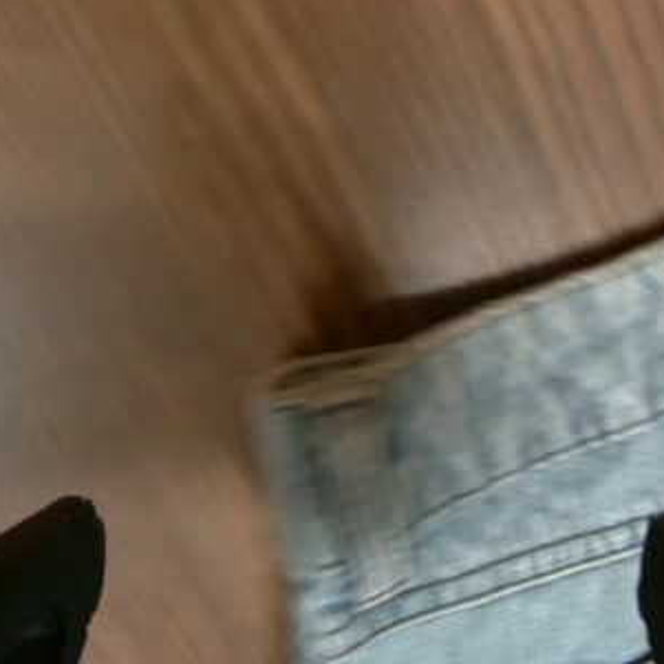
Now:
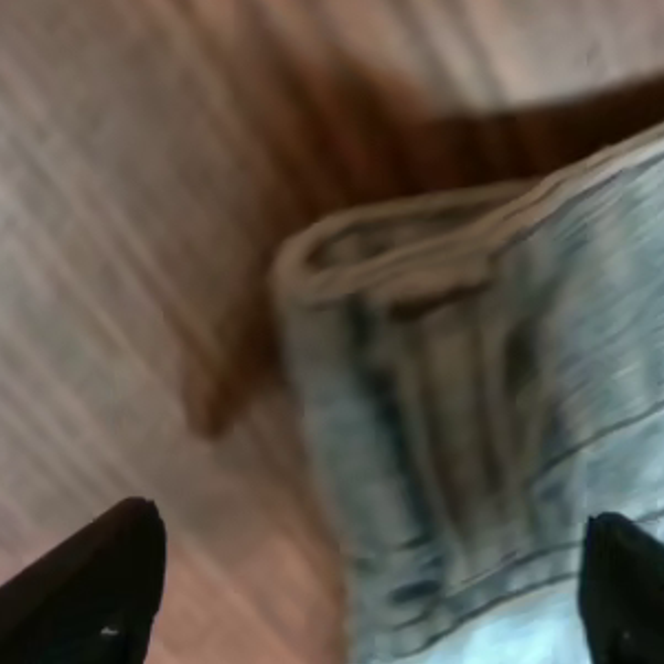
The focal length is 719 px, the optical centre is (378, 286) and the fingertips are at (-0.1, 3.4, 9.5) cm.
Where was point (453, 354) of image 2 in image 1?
[357, 438]
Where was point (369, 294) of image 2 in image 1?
[305, 403]
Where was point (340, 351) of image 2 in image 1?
[289, 437]
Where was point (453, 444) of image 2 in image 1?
[356, 495]
